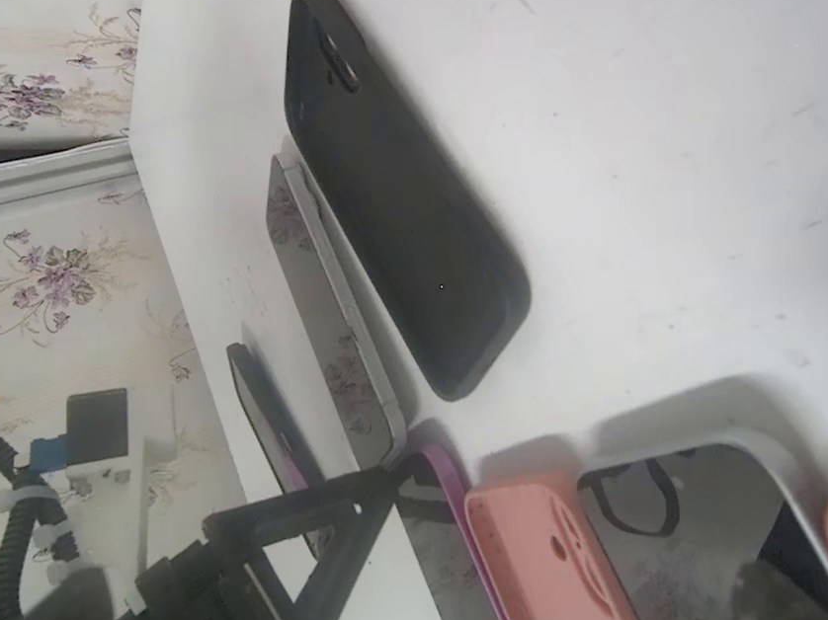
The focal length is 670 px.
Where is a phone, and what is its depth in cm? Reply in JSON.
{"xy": [439, 261], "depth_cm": 23.5}
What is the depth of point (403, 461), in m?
0.297
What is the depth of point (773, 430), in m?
0.145
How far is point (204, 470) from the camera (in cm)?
73.8
